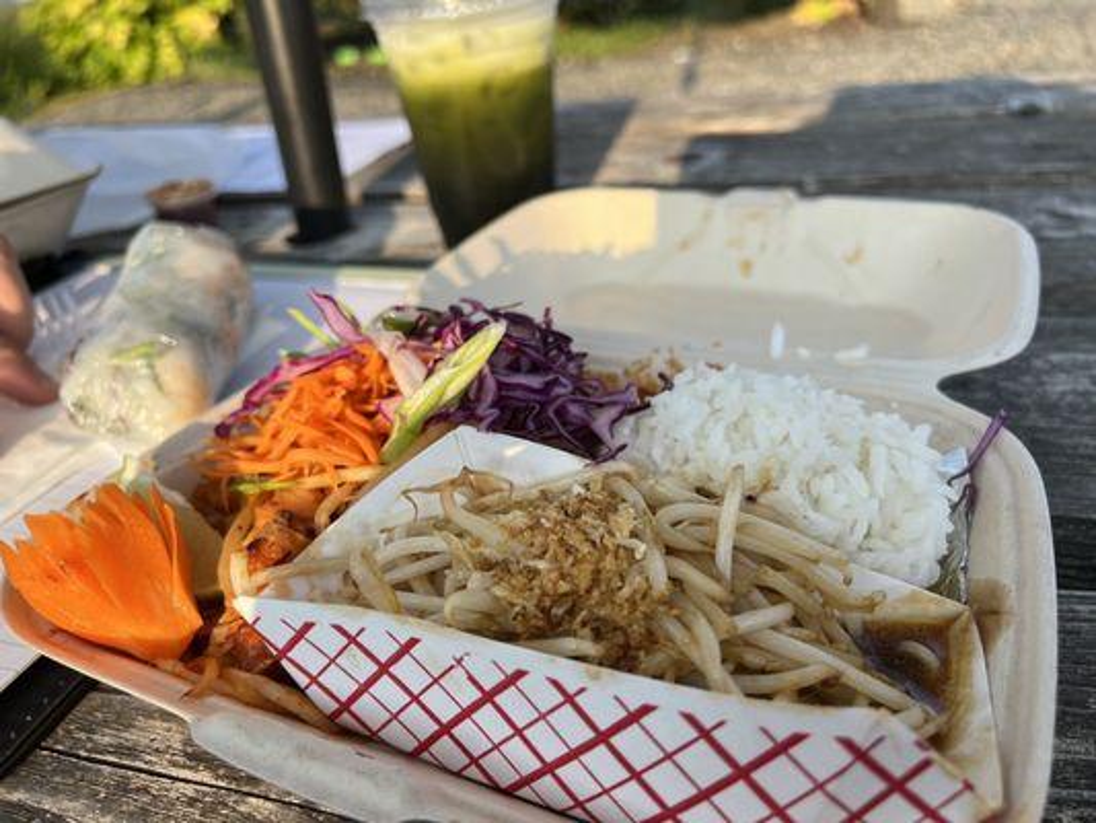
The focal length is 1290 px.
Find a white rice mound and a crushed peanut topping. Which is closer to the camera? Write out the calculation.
White rice mound: pixel (807, 463), depth ≈ 34.2 cm
Crushed peanut topping: pixel (576, 573), depth ≈ 29.0 cm
Depths: 29.0 < 34.2
Closer: crushed peanut topping
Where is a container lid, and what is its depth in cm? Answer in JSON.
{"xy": [763, 280], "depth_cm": 48.8}
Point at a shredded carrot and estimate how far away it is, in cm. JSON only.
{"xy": [311, 424], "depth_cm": 36.3}
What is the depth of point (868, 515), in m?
0.33
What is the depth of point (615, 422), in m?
0.38
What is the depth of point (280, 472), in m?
0.36
